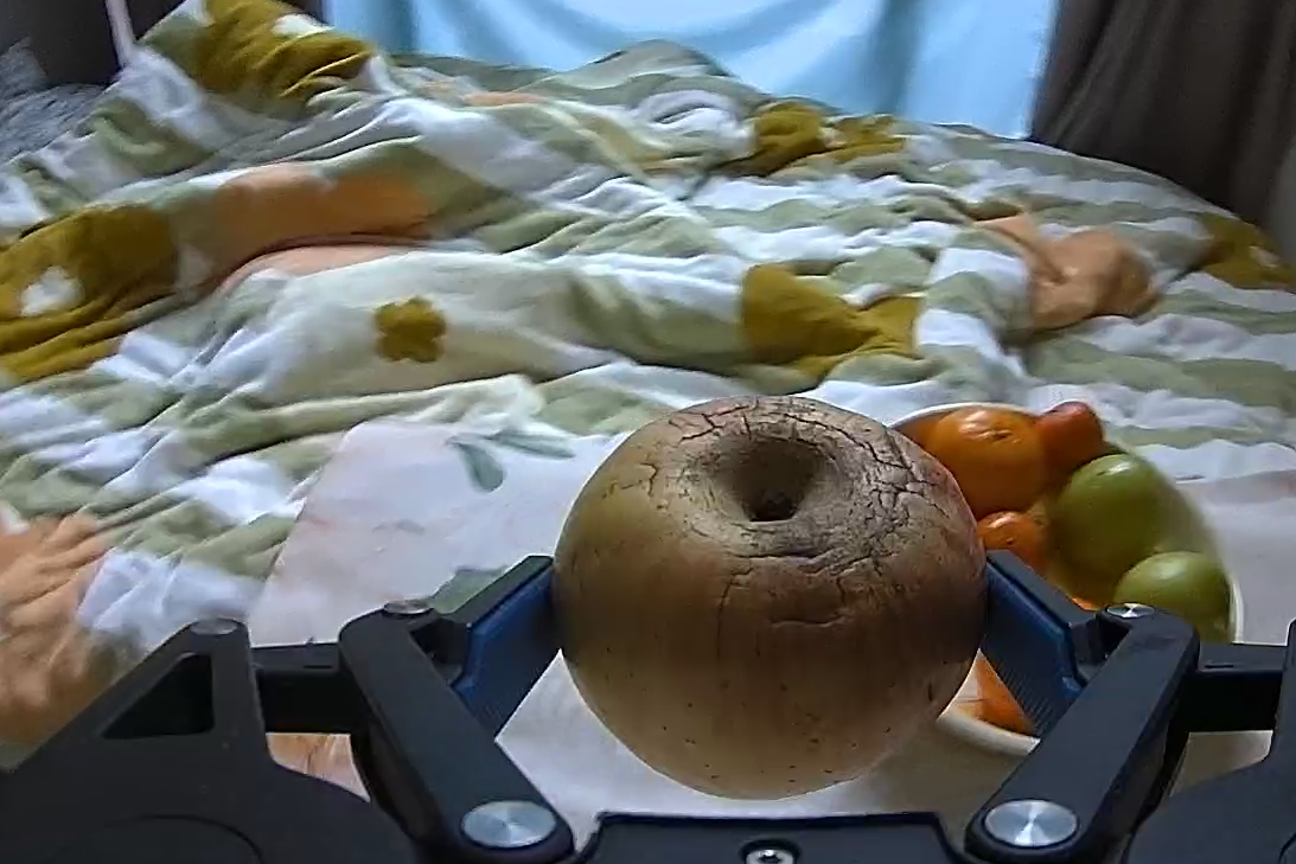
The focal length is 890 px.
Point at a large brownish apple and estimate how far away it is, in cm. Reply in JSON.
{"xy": [771, 576], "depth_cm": 11.3}
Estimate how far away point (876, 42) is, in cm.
149.9
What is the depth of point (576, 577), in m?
0.12
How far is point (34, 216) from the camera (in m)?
0.71
